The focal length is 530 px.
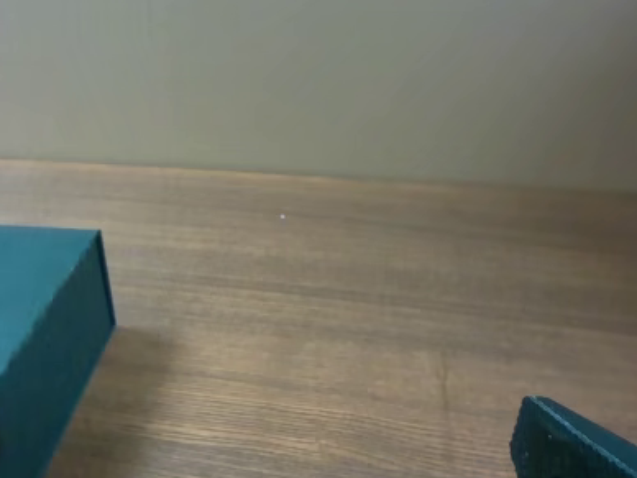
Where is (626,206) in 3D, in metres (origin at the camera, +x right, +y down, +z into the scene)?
(0.321, -0.035, 0.596)

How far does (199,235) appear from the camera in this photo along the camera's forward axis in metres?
0.498

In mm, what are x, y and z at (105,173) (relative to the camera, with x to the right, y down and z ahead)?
(-254, -78, 608)

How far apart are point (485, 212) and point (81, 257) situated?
0.405 m

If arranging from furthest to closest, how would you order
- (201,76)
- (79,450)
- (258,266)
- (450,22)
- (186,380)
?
(201,76) > (450,22) > (258,266) > (186,380) > (79,450)

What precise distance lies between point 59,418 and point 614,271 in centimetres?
45.0

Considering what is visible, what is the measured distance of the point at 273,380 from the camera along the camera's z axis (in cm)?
34.9

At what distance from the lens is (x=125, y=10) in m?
0.543

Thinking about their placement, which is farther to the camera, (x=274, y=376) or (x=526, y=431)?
(x=274, y=376)

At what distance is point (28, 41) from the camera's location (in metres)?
0.562

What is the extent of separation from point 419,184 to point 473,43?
157 millimetres

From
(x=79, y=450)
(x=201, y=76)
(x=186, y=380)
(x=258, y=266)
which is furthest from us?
(x=201, y=76)

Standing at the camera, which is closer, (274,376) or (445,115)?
(274,376)

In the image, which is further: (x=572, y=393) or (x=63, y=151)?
(x=63, y=151)

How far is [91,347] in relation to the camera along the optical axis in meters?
0.335

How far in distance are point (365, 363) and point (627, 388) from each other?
0.167 metres

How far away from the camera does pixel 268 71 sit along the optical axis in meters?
0.572

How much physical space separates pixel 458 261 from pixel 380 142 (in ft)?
0.614

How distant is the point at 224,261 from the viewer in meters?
0.462

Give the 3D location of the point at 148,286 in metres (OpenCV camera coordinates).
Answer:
(-0.140, 0.039, 0.425)

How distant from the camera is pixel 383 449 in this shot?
1.020 feet

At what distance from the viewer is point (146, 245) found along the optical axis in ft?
1.570

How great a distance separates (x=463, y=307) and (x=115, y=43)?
449 millimetres
